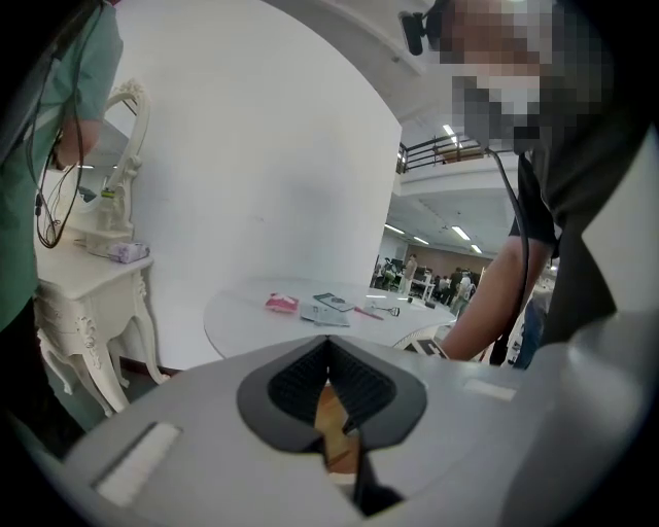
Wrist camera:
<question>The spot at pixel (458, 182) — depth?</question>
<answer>about 77.4 inches</answer>
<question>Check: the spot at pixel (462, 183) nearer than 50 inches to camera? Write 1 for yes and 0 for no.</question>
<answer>0</answer>
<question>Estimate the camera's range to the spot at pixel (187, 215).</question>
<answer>about 20.2 inches</answer>
